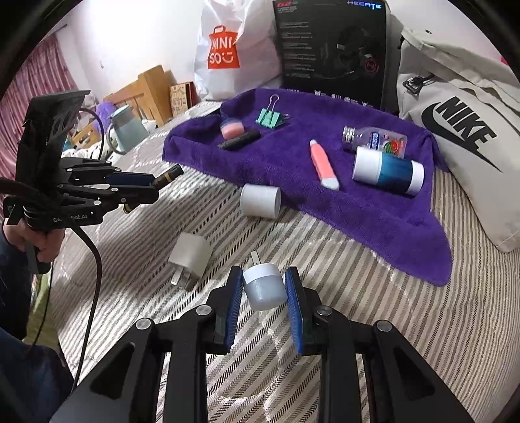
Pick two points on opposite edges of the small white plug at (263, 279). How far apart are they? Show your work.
Real size ≈ 2.1 cm
Edges: (244, 287), (280, 273)
Size in the image = sqrt((280 - 244)^2 + (287 - 273)^2) = 39 px
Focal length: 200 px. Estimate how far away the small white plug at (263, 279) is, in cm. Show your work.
Distance = focal length * real size / size in the image = 200 * 2.1 / 39 = 10.8 cm
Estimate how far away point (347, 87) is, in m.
0.28
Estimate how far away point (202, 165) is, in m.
0.24
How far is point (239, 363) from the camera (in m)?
0.12
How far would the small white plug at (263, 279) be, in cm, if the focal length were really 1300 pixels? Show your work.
Distance = focal length * real size / size in the image = 1300 * 2.1 / 39 = 70.0 cm
